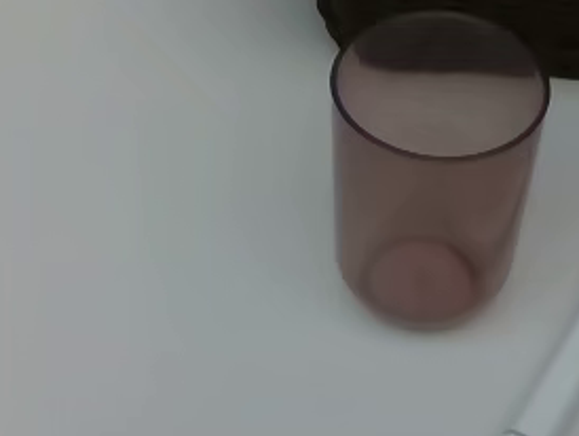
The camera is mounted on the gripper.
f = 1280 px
distance from camera to the cup @ [436, 176]? Tell me briefly.

The camera is separated from the cup @ [436, 176] by 398 millimetres.

Checking: how far is the spot at [370, 343] from my camera right now? Use a full sentence.

The camera's distance to the spot at [370, 343] comes out to 472 millimetres.

Which has the larger distance to the camera, the spot at [165, 337] or the spot at [567, 100]? Use a full sentence.

Out of the spot at [165, 337] and the spot at [567, 100], the one further from the camera is the spot at [567, 100].

Q: distance between the cup @ [436, 176] and the spot at [370, 343]? Tell me briefly.

The cup @ [436, 176] and the spot at [370, 343] are 96 millimetres apart.

camera to the spot at [161, 210] distance pls
Use a full sentence.

The picture puts the spot at [161, 210] at a depth of 516 millimetres.

Length of the straight line joining the spot at [161, 210] and the spot at [282, 204]? Reply in plain English.

Straight-line distance, the spot at [161, 210] to the spot at [282, 204]: 48 millimetres.

